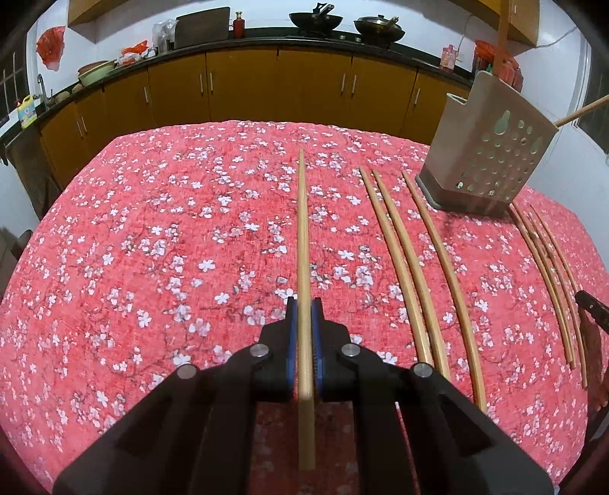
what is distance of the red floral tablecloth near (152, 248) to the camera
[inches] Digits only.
5.8
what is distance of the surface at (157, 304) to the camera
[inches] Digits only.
4.8
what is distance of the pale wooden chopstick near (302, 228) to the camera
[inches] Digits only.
6.4
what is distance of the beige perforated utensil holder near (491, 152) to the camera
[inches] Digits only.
5.7
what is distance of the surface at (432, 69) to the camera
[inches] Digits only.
33.7
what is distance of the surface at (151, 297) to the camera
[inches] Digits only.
4.8
